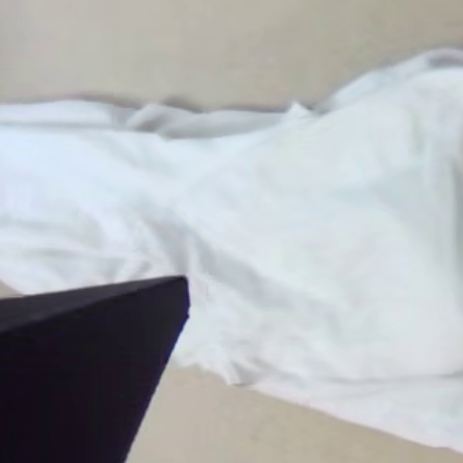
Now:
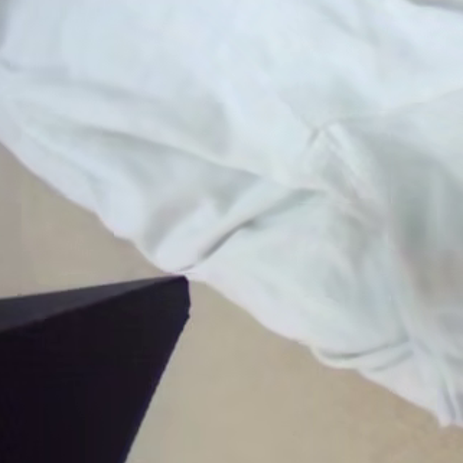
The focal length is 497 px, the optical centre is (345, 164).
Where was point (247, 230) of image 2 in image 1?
hidden
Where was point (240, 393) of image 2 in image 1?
[161, 407]
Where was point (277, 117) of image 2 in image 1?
[127, 220]
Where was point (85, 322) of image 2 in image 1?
on the gripper
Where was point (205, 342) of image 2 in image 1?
hidden
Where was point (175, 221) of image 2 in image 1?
hidden
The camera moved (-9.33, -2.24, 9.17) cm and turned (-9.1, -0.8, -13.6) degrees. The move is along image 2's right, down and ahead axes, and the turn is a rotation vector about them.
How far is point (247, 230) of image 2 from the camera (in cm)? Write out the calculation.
Match in image 1: hidden, so can't triangulate
Estimated depth ≈ 16.6 cm
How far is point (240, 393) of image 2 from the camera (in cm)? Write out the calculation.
Match in image 1: (161, 407)
Lens distortion: too large to triangulate
Estimated depth ≈ 19.6 cm
